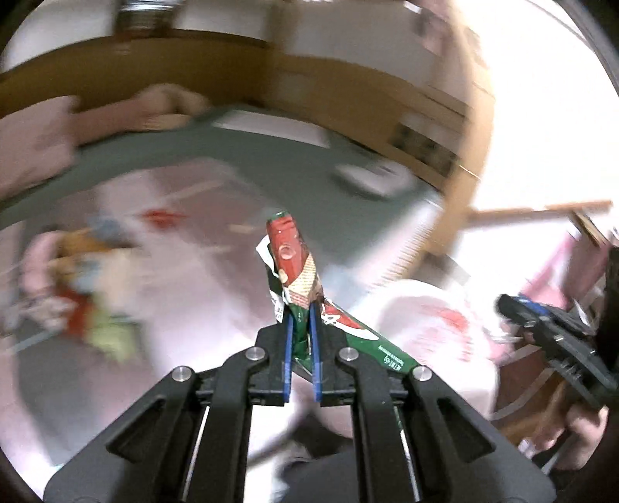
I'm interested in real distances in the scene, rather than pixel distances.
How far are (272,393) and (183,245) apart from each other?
0.378m

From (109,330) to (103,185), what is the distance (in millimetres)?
447

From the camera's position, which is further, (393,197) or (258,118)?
(258,118)

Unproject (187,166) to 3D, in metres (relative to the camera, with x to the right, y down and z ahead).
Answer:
(-0.308, -0.230, 0.571)

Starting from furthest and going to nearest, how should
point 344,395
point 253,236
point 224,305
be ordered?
point 253,236
point 224,305
point 344,395

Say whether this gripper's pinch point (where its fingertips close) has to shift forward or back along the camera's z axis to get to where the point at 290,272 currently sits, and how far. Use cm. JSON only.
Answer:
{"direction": "back", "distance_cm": 2.9}

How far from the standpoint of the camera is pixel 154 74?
851mm

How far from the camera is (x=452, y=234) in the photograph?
0.622m

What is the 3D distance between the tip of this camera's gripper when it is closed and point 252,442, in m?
0.208

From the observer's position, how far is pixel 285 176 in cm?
67.5

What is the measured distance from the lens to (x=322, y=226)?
0.529 m

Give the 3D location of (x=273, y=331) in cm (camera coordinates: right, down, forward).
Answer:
(-1.1, 3.3, 9.3)

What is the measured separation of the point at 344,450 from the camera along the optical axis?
0.208 m

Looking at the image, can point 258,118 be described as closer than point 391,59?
No

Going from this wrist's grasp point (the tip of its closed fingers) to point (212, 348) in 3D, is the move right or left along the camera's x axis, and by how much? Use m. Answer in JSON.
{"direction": "left", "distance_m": 0.110}

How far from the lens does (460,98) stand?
0.730 metres

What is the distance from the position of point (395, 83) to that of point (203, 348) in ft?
4.260

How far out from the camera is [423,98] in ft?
2.801

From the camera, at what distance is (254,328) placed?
308 millimetres

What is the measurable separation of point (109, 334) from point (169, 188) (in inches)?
15.19

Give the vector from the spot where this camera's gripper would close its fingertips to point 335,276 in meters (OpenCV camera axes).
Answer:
(0.062, 0.011, 0.285)

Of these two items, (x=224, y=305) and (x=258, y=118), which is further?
(x=258, y=118)

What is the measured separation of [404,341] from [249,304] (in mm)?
296

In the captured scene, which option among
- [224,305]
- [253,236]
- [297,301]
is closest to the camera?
[297,301]

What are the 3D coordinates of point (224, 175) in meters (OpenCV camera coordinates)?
(-0.191, -0.190, 0.563)

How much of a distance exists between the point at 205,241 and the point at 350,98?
1.163 meters

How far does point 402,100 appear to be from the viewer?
92.9 cm
